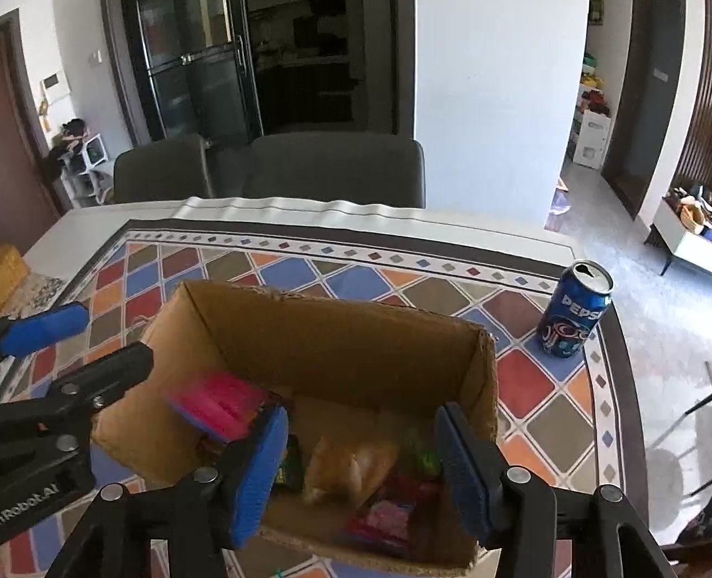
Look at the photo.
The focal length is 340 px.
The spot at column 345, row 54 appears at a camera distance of 105 inches.
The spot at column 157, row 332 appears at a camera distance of 9 inches.
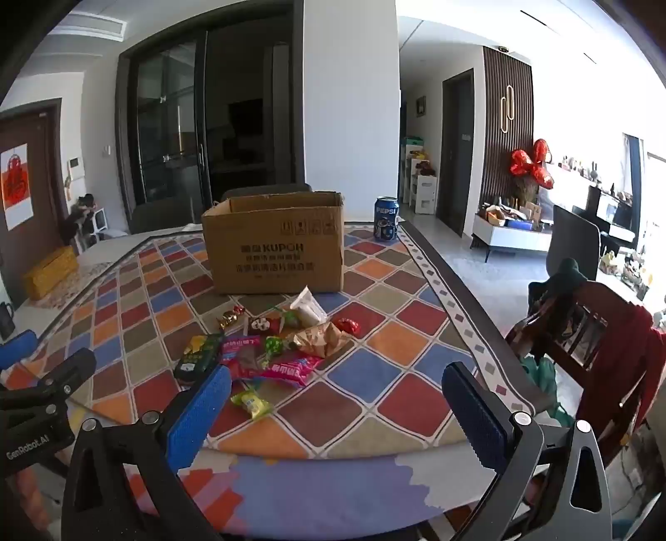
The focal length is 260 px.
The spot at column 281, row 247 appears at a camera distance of 15 inches.
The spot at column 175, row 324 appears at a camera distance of 14 inches.
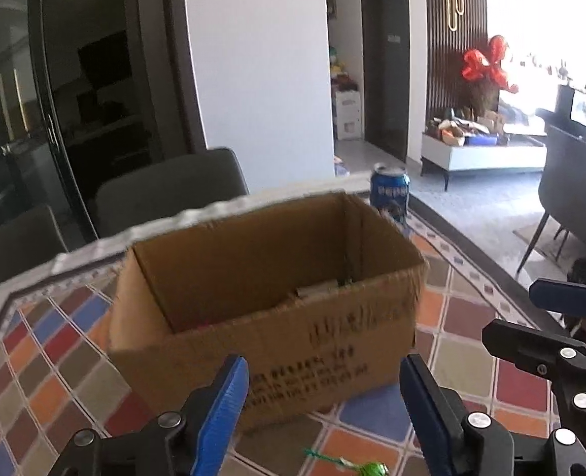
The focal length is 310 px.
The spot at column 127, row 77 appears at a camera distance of 105 inches.
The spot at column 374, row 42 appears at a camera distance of 112 inches.
